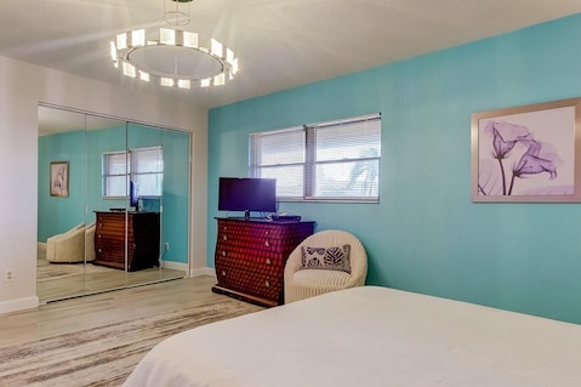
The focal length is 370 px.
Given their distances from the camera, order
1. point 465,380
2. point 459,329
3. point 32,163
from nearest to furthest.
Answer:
point 465,380
point 459,329
point 32,163

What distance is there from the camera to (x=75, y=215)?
14.7ft

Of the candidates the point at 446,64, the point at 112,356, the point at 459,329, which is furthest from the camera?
the point at 446,64

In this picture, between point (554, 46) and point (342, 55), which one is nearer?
point (554, 46)

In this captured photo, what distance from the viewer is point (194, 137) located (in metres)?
5.60

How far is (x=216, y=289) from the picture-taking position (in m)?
4.64

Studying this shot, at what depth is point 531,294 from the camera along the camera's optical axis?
2.80 metres

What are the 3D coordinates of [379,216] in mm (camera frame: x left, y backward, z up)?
(-917, -3756, -238)

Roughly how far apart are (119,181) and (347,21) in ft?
11.5

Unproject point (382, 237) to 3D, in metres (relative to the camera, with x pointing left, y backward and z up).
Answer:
(-0.95, -3.72, -0.45)

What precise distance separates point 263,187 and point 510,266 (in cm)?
277

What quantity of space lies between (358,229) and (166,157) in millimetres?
3023

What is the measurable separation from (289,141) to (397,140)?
1.51 metres

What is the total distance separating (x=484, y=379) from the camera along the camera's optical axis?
1.11 meters

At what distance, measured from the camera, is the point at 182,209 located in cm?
551

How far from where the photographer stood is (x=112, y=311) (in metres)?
3.81

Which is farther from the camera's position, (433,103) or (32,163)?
(32,163)

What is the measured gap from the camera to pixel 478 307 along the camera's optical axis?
1.94m

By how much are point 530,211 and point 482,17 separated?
1539 mm

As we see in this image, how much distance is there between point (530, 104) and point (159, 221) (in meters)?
4.66

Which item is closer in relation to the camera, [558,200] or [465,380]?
[465,380]

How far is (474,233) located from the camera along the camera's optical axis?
10.2 feet

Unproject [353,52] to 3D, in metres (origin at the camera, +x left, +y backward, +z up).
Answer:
(-0.60, -3.47, 1.33)
